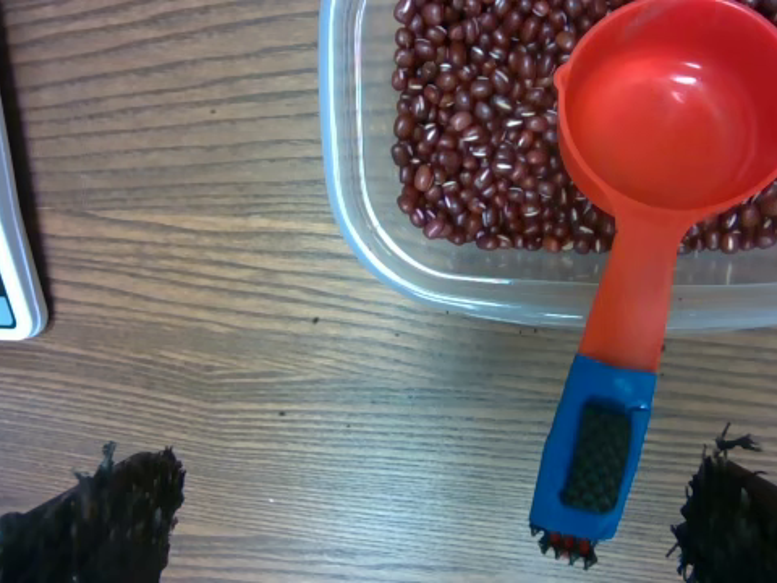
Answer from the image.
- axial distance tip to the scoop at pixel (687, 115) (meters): 0.09
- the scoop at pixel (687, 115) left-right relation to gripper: right
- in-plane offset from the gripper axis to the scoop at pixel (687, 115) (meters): right 0.07 / up 0.05
